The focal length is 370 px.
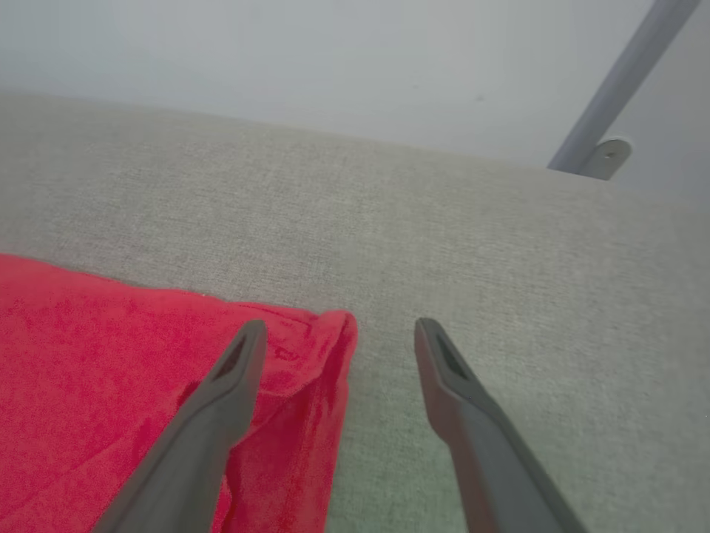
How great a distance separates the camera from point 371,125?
0.455m

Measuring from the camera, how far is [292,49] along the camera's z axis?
0.387 metres

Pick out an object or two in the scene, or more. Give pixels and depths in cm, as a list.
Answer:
- slanting metal pole [621,81]: 38.7 cm

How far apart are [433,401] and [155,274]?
163mm

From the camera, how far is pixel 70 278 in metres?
0.177

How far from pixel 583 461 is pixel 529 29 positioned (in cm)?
37.3

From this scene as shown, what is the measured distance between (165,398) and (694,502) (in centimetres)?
23.2

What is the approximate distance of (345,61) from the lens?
394 mm

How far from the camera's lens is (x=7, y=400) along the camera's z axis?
0.474 feet

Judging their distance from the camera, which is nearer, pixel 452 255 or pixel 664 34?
pixel 452 255

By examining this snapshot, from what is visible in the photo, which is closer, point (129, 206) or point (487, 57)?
point (129, 206)

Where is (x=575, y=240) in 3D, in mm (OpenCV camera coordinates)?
(134, -16, 229)

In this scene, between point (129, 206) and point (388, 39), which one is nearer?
point (129, 206)

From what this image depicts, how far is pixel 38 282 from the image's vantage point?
0.569ft

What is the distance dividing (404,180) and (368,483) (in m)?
0.176

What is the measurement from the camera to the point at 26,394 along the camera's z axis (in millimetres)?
147

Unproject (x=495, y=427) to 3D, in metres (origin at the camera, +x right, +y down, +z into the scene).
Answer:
(0.028, 0.032, 0.073)

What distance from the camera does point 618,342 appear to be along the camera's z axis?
19.5 cm
